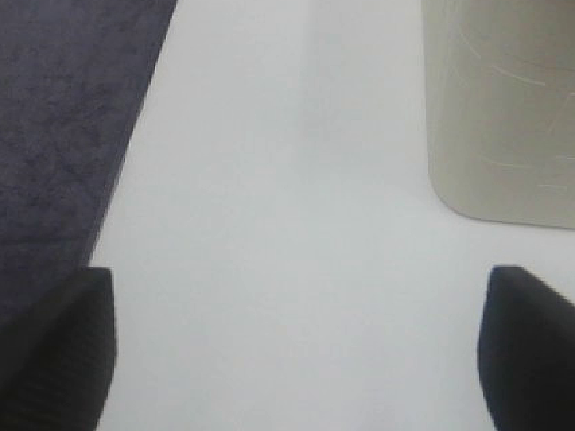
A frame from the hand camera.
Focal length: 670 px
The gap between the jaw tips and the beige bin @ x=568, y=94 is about 23.5 centimeters.
